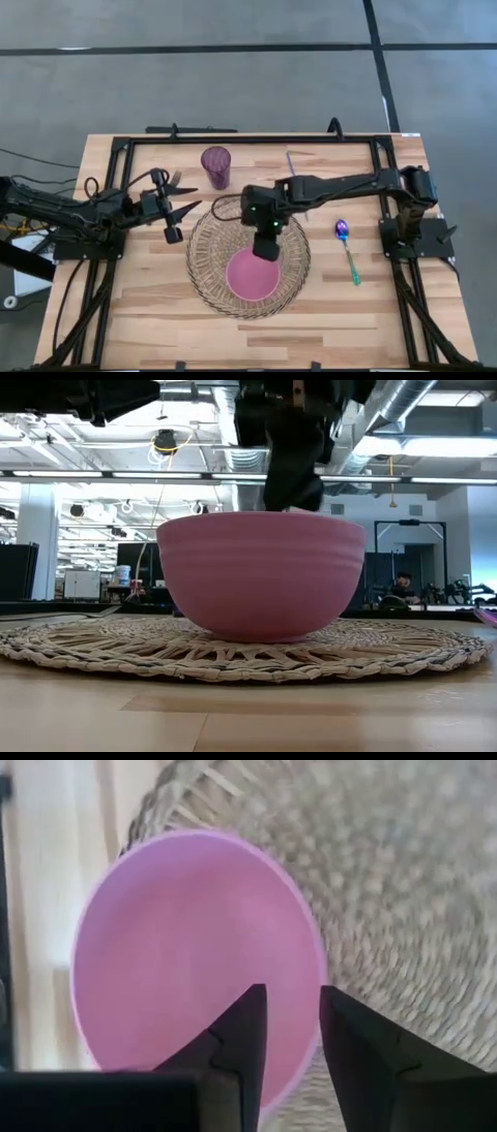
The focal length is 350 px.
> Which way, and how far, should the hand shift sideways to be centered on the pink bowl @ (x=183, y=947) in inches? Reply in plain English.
2.5 inches left, approximately.
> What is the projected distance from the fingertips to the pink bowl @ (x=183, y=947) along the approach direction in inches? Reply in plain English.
Approximately 4.8 inches.
